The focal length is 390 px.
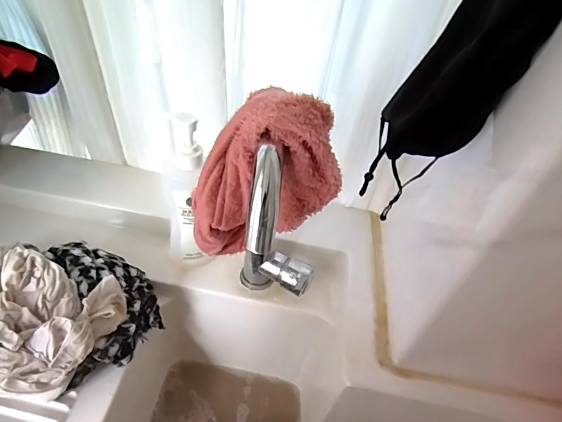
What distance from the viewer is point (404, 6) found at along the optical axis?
47.7cm

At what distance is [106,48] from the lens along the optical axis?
488 millimetres

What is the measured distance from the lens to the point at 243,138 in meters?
0.29

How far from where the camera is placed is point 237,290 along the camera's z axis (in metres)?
0.54

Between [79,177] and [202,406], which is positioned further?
[79,177]

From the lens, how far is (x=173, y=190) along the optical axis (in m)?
0.46

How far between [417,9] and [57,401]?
597 millimetres

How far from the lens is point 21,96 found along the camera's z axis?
656 millimetres

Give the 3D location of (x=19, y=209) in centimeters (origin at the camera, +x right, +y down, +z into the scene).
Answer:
(-41.2, -0.2, 59.3)

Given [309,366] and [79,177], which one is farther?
[79,177]

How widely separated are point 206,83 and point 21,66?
279 mm

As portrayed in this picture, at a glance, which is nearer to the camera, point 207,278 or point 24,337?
point 24,337

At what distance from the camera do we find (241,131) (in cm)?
28.8

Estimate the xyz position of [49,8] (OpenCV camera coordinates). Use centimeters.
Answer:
(-26.7, -23.4, 43.7)

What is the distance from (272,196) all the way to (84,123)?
42.9cm

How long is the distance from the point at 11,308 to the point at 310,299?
1.162 feet

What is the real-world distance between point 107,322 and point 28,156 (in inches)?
15.20

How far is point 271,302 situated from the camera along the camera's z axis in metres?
0.54

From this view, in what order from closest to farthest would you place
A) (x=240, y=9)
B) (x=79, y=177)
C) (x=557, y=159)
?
(x=557, y=159) < (x=240, y=9) < (x=79, y=177)

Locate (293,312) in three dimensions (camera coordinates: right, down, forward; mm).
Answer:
(17, 138, 538)

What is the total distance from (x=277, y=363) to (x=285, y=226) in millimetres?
335

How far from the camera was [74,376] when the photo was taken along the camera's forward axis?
1.359ft

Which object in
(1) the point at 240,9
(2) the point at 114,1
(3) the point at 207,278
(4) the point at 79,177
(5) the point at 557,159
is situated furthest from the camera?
(4) the point at 79,177
